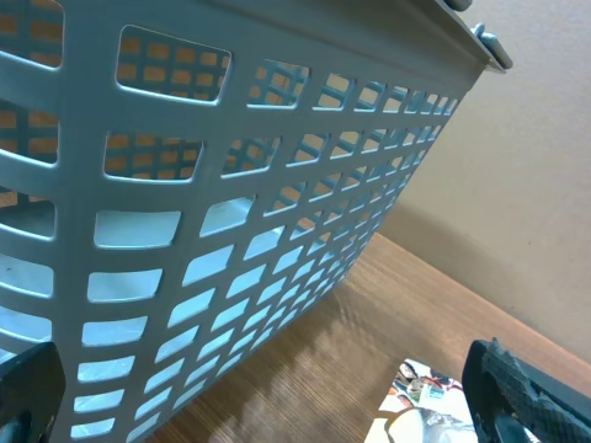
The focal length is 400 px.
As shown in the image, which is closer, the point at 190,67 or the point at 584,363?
the point at 190,67

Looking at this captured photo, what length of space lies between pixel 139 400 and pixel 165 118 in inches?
5.67

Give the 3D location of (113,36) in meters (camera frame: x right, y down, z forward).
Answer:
(-0.037, -0.038, 0.079)

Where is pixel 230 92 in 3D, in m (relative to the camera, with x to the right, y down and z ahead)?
(-0.017, -0.034, 0.106)

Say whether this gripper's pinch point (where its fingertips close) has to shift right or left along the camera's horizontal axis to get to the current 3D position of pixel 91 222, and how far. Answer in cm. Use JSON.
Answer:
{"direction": "left", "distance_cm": 4.5}

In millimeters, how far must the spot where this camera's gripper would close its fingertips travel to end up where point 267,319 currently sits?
178

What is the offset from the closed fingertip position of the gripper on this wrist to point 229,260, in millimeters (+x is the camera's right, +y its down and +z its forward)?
(-20, -18, 70)

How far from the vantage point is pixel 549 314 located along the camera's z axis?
56.8cm

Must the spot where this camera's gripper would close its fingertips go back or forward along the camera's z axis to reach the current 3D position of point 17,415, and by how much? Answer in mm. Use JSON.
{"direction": "back", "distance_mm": 20}

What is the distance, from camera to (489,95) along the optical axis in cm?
56.1

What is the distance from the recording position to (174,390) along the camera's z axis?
0.21 meters

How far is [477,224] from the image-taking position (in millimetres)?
600

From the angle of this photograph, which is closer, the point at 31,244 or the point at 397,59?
the point at 31,244

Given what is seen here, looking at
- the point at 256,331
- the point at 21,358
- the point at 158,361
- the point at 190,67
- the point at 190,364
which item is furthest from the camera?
the point at 190,67

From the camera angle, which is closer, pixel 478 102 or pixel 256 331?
pixel 256 331

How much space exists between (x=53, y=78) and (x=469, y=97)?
0.59m

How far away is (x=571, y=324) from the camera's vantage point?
1.821 feet

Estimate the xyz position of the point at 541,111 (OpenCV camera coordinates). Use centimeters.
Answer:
(31.3, -14.1, 53.2)

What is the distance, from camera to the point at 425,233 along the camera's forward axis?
2.121ft

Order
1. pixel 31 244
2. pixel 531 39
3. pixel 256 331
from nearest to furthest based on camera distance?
pixel 31 244 → pixel 256 331 → pixel 531 39

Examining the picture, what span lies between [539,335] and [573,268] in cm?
9.9

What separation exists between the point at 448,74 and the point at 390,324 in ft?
0.98

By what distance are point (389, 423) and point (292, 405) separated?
8.4 centimetres

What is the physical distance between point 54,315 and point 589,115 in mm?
599

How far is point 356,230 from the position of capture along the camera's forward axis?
12.43 inches

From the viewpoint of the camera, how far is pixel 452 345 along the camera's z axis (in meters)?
0.47

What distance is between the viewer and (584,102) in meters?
0.51
